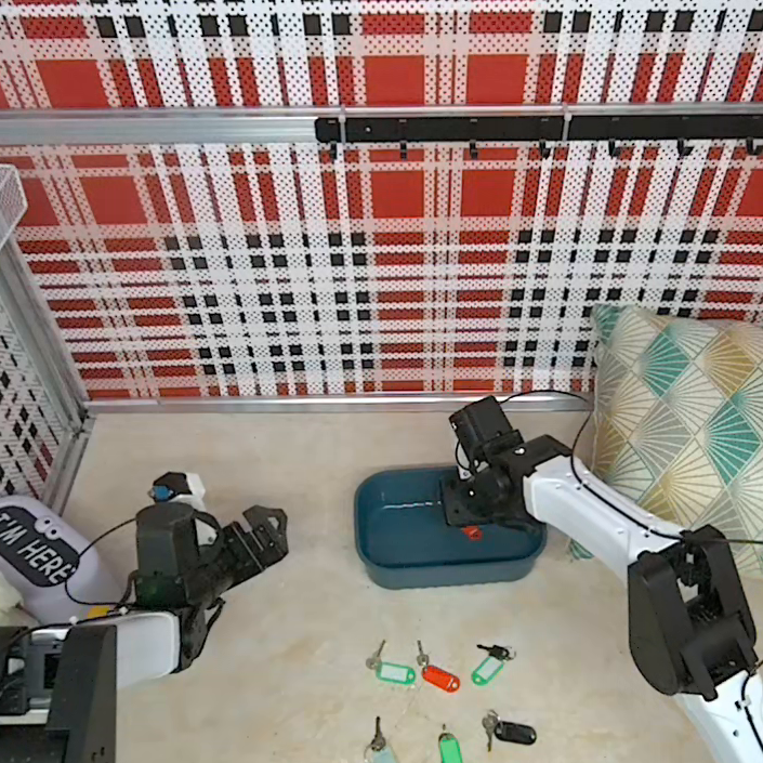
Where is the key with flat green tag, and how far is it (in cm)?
(398, 674), 95.2 cm
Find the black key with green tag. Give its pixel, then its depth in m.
(488, 668), 0.957 m
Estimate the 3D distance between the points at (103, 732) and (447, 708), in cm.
48.8
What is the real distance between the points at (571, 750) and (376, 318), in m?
0.663
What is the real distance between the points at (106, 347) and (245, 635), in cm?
52.5
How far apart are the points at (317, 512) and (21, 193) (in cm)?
53.2
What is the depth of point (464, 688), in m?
0.937
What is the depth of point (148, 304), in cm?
115.2
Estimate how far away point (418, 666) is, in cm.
95.8
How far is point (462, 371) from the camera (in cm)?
127.9
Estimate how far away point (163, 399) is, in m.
1.294
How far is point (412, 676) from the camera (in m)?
0.949
